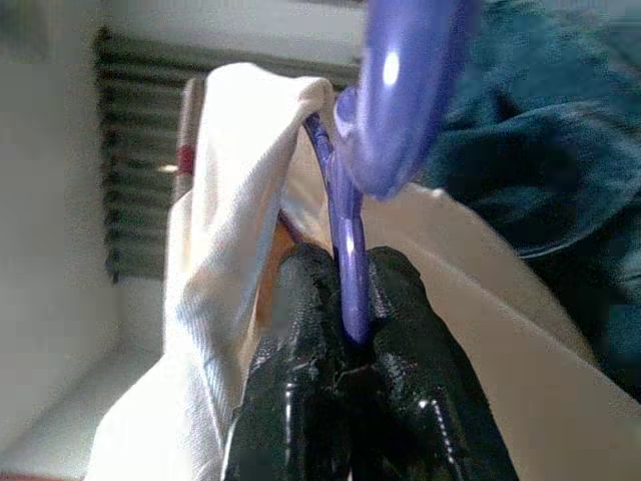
Question: depth check: the spot at (410, 289) vs the spot at (217, 267), which is farther
Answer: The spot at (217, 267)

Question: How much distance lies between the spot at (531, 163) and the spot at (414, 326), point to point?
Answer: About 7.3 inches

Question: i need the depth for the spot at (601, 134)
Answer: About 7.2 inches

Question: need distance the spot at (601, 134) to the spot at (217, 267)
Answer: About 7.2 inches

Question: Calculate the distance from the spot at (313, 258) to the spot at (410, 289).
Answer: About 0.8 inches

Question: how far away is the spot at (414, 326) from the camera in this shot
Answer: About 2.6 inches

Question: Is it the case that the spot at (531, 163) is closer to the camera than the spot at (313, 258)? Reply YES or NO.
Answer: NO

